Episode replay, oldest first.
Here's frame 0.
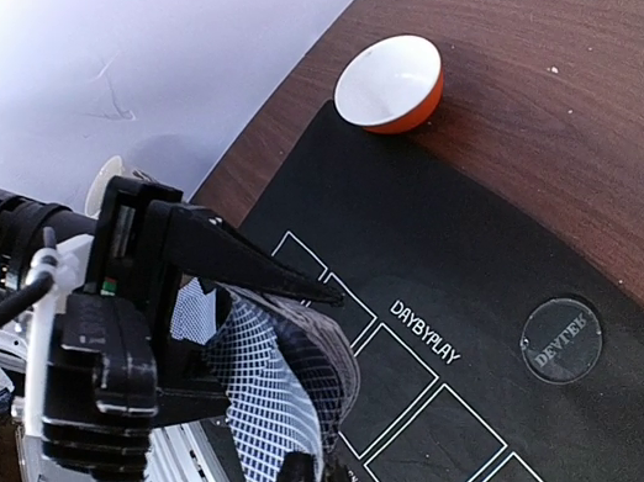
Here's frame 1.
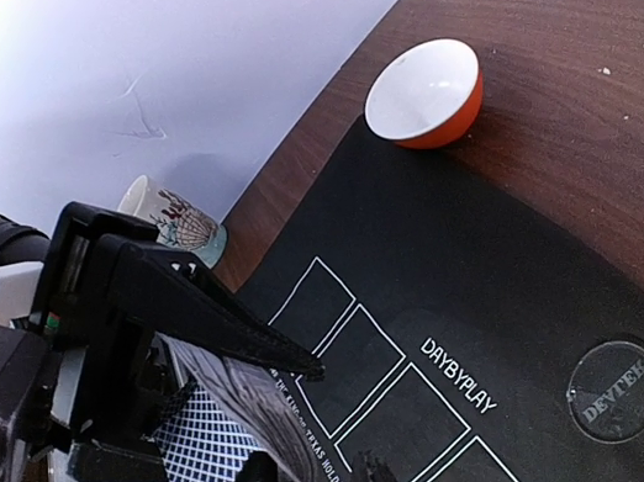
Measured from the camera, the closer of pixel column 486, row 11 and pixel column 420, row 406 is pixel column 420, row 406.
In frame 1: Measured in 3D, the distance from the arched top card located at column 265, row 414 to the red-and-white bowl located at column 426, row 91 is thirty-six centimetres.
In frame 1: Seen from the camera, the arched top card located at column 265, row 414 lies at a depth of ten centimetres.
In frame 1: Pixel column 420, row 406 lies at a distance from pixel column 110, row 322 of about twenty-three centimetres.
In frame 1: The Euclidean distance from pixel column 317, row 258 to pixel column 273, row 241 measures nine centimetres.
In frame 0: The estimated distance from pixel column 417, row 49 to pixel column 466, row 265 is twenty-three centimetres.
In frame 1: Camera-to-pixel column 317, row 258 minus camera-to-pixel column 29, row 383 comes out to thirty-five centimetres.
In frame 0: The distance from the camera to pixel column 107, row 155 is fifty-seven centimetres.
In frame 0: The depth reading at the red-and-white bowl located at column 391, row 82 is forty-three centimetres.
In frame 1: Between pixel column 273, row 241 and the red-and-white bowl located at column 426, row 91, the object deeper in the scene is pixel column 273, row 241.
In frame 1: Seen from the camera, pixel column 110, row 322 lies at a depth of thirteen centimetres.
